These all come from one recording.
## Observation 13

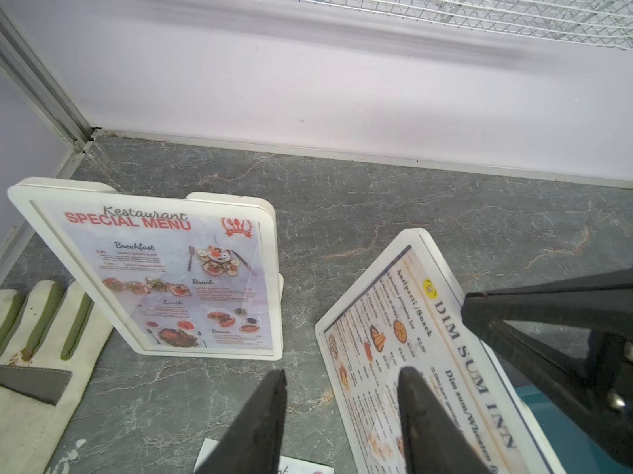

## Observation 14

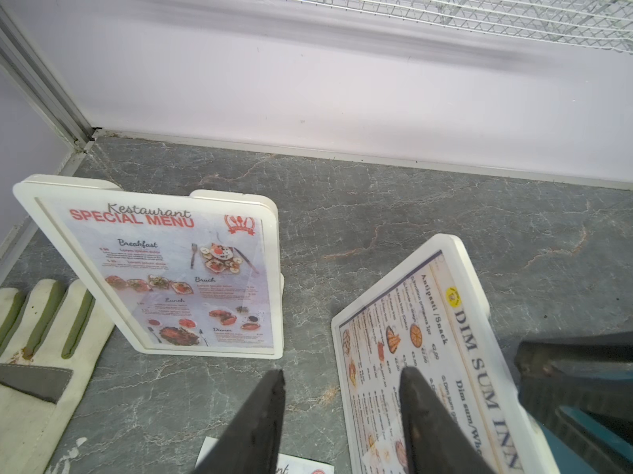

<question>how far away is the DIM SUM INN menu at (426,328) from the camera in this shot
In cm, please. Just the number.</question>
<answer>17.5</answer>
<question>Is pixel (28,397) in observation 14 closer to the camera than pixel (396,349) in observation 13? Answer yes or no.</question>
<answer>no</answer>
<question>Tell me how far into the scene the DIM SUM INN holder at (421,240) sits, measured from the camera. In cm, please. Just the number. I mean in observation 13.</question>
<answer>17.3</answer>
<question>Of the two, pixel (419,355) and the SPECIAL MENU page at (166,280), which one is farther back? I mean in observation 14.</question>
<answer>SPECIAL MENU page at (166,280)</answer>
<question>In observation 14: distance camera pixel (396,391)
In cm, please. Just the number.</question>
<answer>20.1</answer>
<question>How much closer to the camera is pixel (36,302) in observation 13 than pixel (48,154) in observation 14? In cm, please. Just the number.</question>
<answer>12.2</answer>
